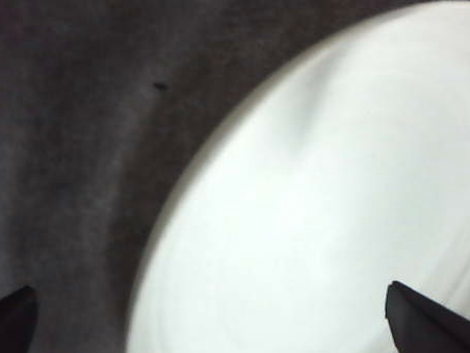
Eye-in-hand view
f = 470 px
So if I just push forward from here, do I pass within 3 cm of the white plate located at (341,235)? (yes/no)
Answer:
No.
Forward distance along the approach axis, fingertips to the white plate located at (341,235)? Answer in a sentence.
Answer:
For the fingertips to be even with the white plate located at (341,235), the arm must advance 6.8 cm.
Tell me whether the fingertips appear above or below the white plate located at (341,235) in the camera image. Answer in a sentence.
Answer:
The fingertips appear below the white plate located at (341,235) in the camera image.
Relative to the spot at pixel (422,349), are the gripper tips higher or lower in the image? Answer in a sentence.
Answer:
The gripper tips are higher in the image.
